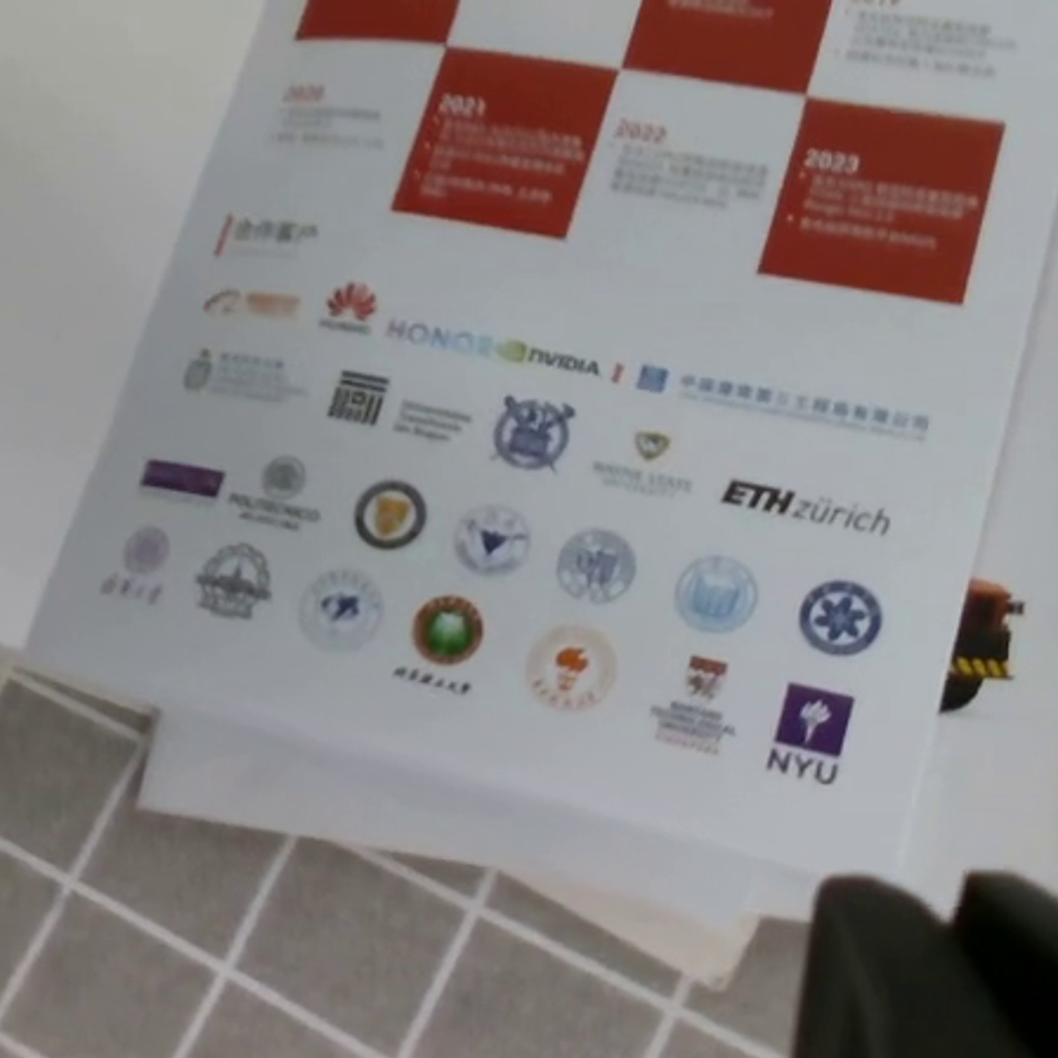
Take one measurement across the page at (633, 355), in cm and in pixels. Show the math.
Physical size ≈ 20.2 cm
Opposite edges: (180, 240), (997, 448)
Apparent size = sqrt((997 - 180)^2 + (448 - 240)^2) = 843 px
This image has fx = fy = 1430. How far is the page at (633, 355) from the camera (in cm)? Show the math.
Distance from the camera = focal length * physical size / apparent size = 1430 * 20.2 / 843 = 34.3 cm
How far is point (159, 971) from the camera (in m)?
0.334
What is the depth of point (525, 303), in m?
0.335
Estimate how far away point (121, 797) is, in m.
0.348
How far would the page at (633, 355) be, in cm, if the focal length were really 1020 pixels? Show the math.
Distance from the camera = focal length * physical size / apparent size = 1020 * 20.2 / 843 = 24.4 cm
